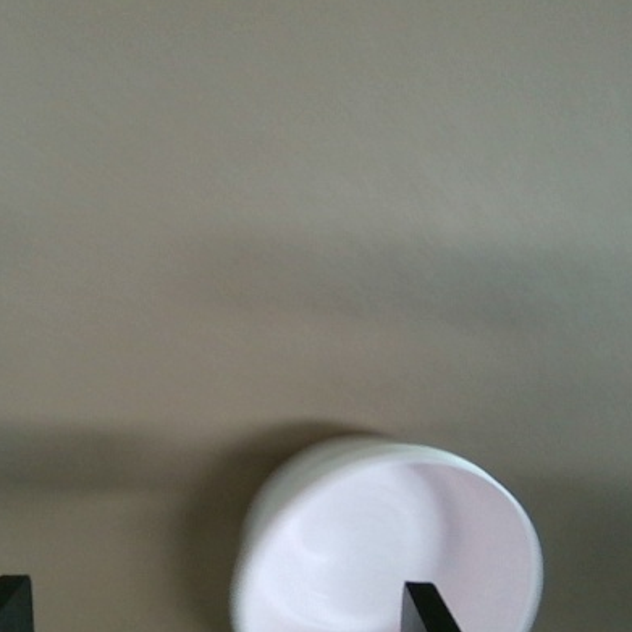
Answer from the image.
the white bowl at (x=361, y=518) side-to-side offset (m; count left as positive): -0.052
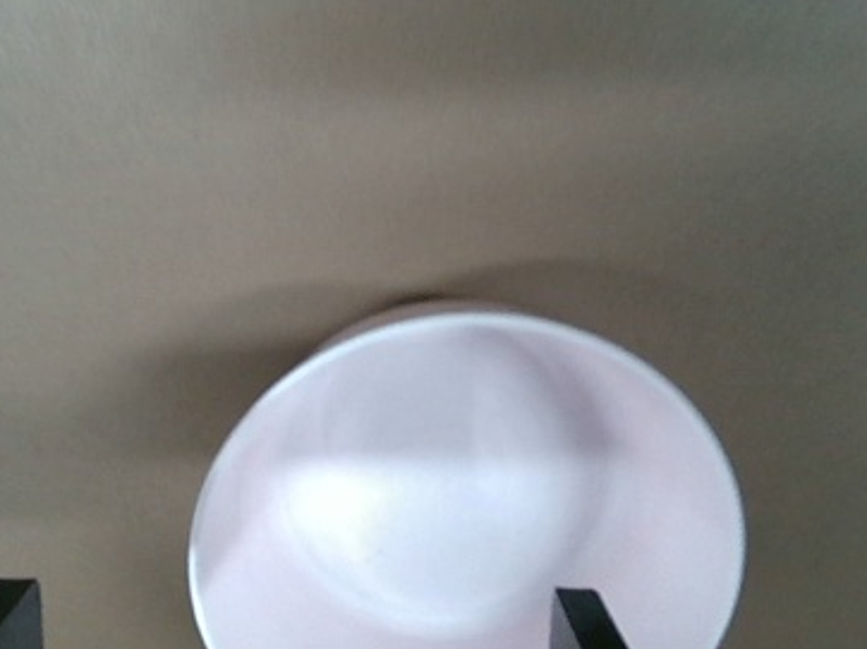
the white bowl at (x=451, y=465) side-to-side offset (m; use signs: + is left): -0.035
